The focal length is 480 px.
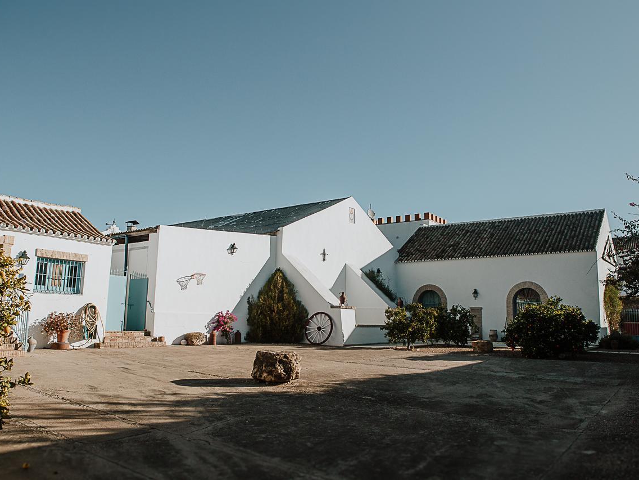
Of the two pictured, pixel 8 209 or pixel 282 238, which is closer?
pixel 8 209

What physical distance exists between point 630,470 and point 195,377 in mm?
6596

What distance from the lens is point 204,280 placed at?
53.8 ft

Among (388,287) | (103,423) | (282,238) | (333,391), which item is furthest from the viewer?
(388,287)

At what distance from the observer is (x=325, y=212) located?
19.7m

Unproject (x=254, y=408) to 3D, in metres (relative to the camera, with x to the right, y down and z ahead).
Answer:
(-0.79, 2.07, 5.95)

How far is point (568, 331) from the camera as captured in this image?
1159cm

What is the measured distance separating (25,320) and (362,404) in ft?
34.1

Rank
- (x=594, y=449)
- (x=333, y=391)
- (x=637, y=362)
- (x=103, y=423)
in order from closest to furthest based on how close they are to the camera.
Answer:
(x=594, y=449) → (x=103, y=423) → (x=333, y=391) → (x=637, y=362)

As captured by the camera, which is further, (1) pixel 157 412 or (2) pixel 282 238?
(2) pixel 282 238

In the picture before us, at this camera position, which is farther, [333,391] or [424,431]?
[333,391]

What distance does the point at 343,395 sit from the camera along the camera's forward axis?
6.78 m

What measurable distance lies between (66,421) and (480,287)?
1778 centimetres

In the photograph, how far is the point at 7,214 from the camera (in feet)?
43.7

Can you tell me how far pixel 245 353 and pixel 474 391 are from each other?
23.5 ft

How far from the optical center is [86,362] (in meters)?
10.3

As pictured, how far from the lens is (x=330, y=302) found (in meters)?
16.6

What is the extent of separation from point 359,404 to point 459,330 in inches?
407

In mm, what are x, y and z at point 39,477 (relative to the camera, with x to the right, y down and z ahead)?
(-2063, 1748, 3608)

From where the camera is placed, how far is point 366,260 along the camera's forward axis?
70.4 feet

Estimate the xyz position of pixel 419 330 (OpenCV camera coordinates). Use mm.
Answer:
(3008, 2702, 14331)

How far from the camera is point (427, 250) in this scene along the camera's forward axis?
22.7 m

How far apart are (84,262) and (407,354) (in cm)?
950
